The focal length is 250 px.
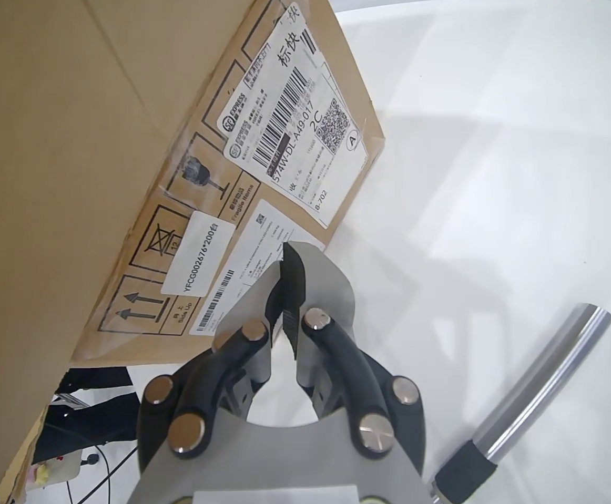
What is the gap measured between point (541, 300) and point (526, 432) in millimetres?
76

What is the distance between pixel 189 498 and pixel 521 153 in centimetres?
24.9

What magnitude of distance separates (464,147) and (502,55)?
92mm

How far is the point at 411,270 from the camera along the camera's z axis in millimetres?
197

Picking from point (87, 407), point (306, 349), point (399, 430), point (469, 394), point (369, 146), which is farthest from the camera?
point (87, 407)

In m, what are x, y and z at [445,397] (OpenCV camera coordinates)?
(0.091, 0.096, 0.165)

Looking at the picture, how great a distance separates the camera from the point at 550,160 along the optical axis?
16.6cm

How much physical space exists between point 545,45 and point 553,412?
10.33 inches

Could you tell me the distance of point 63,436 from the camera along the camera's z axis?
2.214ft

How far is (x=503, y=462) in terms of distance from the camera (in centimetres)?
14.1

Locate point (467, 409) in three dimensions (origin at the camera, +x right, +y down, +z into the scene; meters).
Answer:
(0.101, 0.099, 0.157)

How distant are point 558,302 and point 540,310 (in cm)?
1.0

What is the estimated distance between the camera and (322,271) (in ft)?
0.329

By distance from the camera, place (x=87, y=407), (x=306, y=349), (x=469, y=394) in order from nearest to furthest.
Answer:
1. (x=306, y=349)
2. (x=469, y=394)
3. (x=87, y=407)

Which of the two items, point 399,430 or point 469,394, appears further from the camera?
point 469,394

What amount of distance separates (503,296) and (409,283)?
59 mm

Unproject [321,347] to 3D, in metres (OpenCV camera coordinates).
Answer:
(0.004, 0.029, 0.075)

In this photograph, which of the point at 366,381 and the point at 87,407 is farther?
the point at 87,407

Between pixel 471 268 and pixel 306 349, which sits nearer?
pixel 306 349

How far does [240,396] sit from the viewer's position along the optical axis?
0.076 meters

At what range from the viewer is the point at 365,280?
21.4 cm

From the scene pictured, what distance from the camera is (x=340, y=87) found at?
0.155 m

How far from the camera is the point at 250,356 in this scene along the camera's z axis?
0.245 feet
